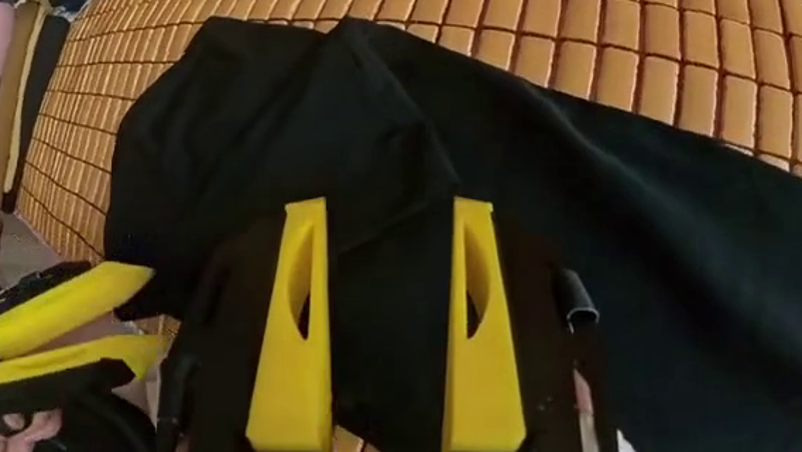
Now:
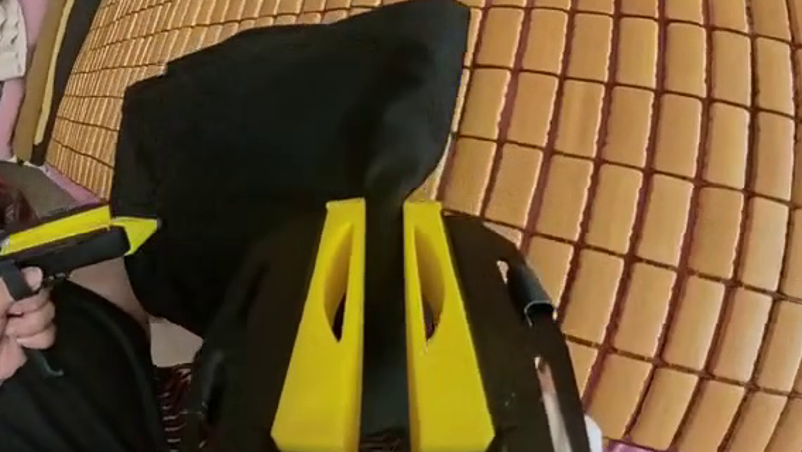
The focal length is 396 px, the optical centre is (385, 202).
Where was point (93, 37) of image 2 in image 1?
[63, 76]
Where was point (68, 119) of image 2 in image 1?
[39, 169]
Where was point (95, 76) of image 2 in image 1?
[67, 128]
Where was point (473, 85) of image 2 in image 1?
hidden
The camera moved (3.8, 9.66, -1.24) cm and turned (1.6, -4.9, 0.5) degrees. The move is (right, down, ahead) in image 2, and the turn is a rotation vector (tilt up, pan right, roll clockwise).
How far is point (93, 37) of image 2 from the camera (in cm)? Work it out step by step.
Same point in image 1: (63, 76)
Lens distortion: too large to triangulate
Depth by eye ≈ 50.3 cm
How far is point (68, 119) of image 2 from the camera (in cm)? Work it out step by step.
Same point in image 1: (39, 169)
Lens distortion: too large to triangulate
Depth by eye ≈ 49.1 cm
